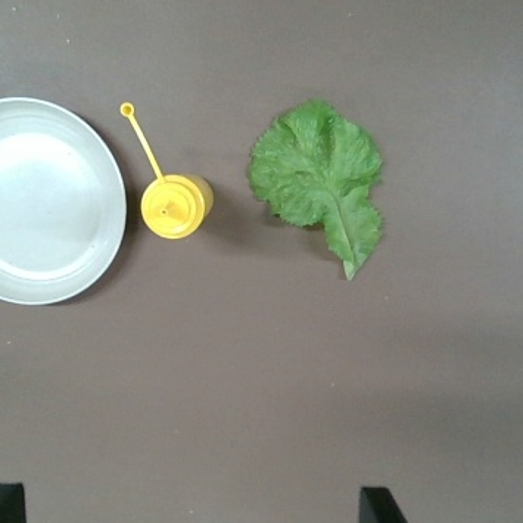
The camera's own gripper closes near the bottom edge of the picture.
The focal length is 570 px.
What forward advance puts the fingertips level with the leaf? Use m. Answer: About 0.393 m.
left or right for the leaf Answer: Right.
